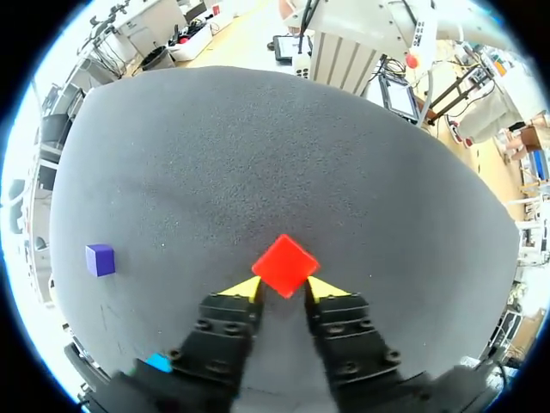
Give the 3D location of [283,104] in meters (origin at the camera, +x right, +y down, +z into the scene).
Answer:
(0.000, -0.095, 0.144)

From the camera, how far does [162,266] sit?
13.6 cm

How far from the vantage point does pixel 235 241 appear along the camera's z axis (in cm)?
13.6

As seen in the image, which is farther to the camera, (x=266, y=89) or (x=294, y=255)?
(x=266, y=89)

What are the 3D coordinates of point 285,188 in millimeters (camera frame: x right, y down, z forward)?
(2, -16, 138)

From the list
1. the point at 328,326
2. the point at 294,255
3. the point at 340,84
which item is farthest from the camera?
the point at 340,84

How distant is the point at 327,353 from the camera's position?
53mm

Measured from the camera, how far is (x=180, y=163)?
0.142 meters

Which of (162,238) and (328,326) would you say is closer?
(328,326)

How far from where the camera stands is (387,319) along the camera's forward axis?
128mm

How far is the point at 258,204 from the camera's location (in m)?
0.138

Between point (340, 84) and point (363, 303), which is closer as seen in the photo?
point (363, 303)

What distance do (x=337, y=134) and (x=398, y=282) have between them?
14.2 centimetres

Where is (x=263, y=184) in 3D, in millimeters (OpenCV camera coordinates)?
(-16, -20, 139)

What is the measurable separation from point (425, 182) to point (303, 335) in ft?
0.599

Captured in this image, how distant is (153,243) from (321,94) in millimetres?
214

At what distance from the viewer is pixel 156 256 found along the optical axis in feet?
0.447

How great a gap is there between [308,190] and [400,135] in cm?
11.2

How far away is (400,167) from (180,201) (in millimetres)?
198

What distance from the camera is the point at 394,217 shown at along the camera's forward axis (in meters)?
0.134

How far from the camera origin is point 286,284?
10.7cm

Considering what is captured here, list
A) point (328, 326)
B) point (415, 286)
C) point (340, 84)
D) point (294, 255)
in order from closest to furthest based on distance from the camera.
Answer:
1. point (328, 326)
2. point (294, 255)
3. point (415, 286)
4. point (340, 84)

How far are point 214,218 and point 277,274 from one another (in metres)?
0.068
